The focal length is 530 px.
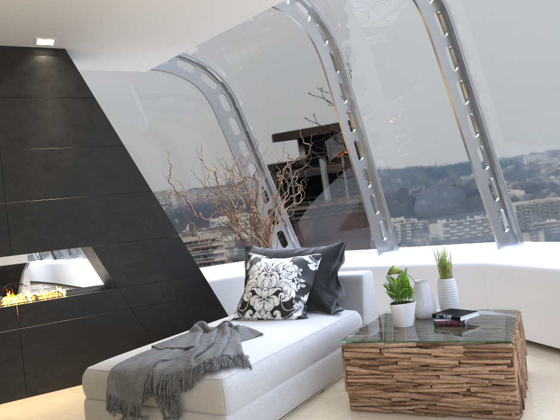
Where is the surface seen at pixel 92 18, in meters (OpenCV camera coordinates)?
(-1.44, -1.47, 4.07)

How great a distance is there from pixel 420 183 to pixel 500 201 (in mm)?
793

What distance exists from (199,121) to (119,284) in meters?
2.28

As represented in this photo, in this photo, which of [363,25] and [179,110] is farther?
[179,110]

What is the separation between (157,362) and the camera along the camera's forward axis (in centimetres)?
300

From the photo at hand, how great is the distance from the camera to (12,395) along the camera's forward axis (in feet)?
13.9

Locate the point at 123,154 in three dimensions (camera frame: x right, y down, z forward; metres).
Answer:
(-1.42, -0.50, 4.79)

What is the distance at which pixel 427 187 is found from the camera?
16.9 ft

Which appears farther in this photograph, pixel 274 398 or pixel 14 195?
pixel 14 195

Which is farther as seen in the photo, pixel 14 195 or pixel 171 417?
pixel 14 195

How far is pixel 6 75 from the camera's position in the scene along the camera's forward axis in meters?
4.39

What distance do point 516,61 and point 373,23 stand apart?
1.41m

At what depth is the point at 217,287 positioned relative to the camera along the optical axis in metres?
5.73

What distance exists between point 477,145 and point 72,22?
3.47 m

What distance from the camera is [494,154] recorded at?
459cm

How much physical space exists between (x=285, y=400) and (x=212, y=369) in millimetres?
598

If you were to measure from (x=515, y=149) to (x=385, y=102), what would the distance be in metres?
1.32

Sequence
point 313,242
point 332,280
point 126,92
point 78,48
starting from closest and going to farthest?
1. point 332,280
2. point 78,48
3. point 126,92
4. point 313,242

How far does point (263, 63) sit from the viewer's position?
5.77m

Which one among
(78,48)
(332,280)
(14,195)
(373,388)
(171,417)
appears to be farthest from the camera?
(78,48)

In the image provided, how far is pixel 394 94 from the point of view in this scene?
5007 mm

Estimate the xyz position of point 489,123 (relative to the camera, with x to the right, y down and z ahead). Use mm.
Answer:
(1792, -743, 4497)

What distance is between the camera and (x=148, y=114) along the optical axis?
587 centimetres
